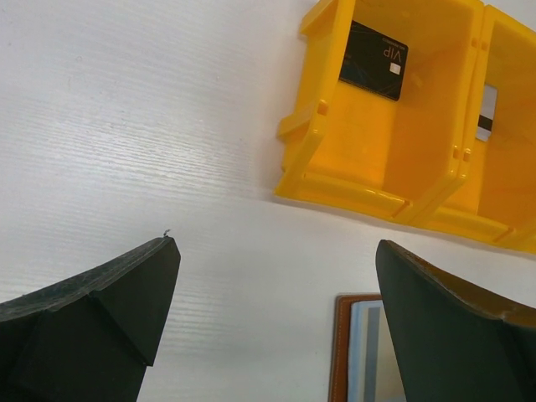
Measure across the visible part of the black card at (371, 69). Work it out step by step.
Real size ≈ 5.3 cm
Opposite edges: (364, 89), (384, 35)
Apparent size = √((384 - 364)² + (89 - 35)²) = 58 px
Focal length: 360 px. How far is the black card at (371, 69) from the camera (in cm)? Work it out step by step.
Distance from the camera = focal length · real size / apparent size = 360 · 5.3 / 58 = 32.9 cm
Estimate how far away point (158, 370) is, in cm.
26.6
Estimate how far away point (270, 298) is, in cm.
29.8
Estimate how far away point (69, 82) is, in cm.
24.4
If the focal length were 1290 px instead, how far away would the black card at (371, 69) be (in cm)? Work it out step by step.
Distance from the camera = focal length · real size / apparent size = 1290 · 5.3 / 58 = 117.9 cm
